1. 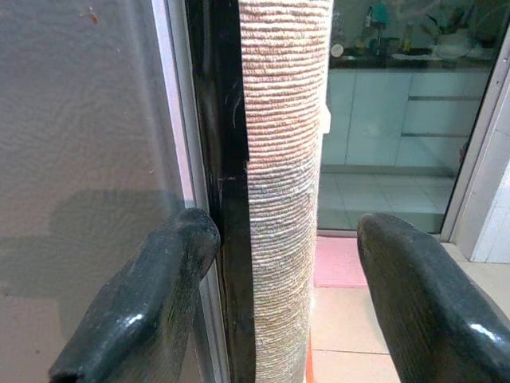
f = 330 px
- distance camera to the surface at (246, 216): 3.8 in.
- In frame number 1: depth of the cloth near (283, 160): 3.7 in.
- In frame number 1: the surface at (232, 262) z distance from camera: 4.1 in.
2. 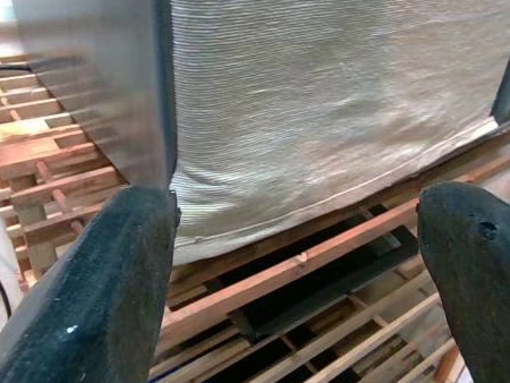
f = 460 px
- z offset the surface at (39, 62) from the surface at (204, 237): 9.9 in.
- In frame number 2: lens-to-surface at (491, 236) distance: 2.9 in.
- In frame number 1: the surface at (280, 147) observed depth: 3.6 in.
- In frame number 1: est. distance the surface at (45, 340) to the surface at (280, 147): 5.3 in.
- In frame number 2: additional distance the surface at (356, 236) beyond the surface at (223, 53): 4.9 in.
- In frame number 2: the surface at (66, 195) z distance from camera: 14.8 in.
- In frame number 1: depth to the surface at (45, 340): 5.5 in.
